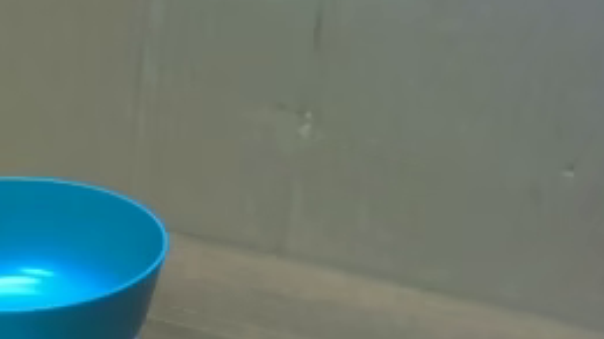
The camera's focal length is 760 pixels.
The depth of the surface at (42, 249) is four hundred forty-four millimetres.
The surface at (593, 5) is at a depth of five hundred sixty-five millimetres.
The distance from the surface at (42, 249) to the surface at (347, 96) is two hundred seventy-five millimetres.
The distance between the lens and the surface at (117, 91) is six hundred fifty-seven millimetres.
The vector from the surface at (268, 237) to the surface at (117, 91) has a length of one hundred eighty-four millimetres.
